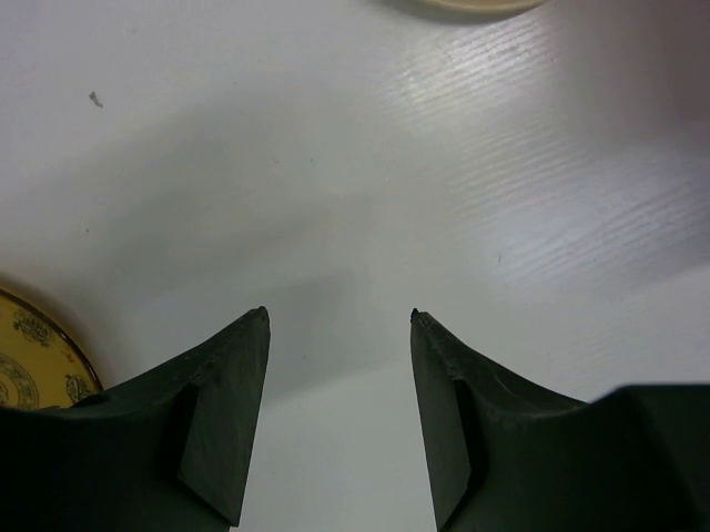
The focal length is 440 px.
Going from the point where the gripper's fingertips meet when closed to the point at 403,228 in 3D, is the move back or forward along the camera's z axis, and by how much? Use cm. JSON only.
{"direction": "forward", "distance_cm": 6.3}

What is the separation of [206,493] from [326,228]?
13.9 cm

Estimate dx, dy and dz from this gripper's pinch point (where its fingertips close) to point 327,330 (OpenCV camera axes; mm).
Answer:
(-10, 15, 81)

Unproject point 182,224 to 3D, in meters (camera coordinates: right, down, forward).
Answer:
(-0.085, -0.020, 0.210)

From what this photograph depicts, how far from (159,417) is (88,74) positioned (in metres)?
0.180

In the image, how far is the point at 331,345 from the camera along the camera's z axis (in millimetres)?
233

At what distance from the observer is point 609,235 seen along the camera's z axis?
0.706ft

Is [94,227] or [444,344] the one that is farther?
[94,227]

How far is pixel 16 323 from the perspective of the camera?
22.0 centimetres

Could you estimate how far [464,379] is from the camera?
0.085 metres

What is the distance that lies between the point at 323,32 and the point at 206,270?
123mm

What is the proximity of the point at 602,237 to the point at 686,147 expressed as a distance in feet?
0.176

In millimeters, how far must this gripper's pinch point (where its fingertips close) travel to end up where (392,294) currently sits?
78

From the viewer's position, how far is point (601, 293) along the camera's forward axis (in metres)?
0.226

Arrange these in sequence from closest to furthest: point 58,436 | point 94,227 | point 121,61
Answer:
point 58,436 < point 121,61 < point 94,227

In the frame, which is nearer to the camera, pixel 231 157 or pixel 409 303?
pixel 231 157

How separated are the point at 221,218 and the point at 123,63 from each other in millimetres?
77

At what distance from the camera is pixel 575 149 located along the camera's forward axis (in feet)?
0.659

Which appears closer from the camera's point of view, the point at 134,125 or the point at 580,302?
the point at 134,125

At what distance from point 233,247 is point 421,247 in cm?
9.2

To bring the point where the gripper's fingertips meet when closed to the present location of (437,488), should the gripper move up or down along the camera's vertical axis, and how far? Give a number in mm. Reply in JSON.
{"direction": "down", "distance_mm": 35}

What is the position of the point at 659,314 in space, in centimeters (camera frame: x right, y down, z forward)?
(16.1, 2.6, 23.0)

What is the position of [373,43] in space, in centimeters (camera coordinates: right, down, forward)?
(0.6, -9.5, 18.5)

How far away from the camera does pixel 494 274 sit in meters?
0.221

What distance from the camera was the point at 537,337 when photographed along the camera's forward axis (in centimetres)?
23.4

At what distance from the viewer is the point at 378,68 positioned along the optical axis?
0.188 meters

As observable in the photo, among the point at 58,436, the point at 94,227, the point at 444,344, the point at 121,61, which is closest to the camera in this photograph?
the point at 58,436
